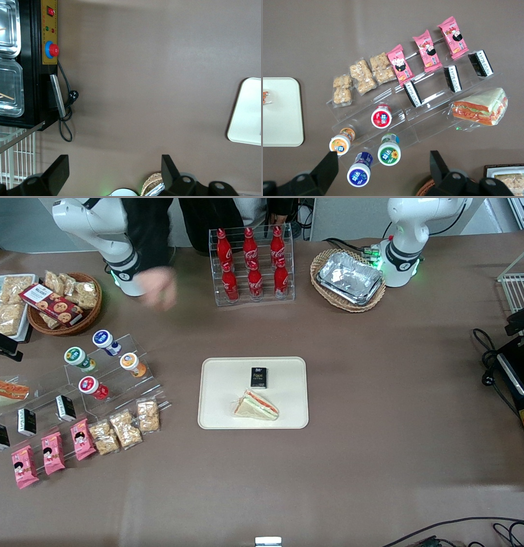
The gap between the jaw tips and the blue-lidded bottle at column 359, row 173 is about 270 millimetres.
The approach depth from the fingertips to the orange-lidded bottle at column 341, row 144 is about 266 millimetres.
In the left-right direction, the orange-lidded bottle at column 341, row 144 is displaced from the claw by 142 millimetres left.
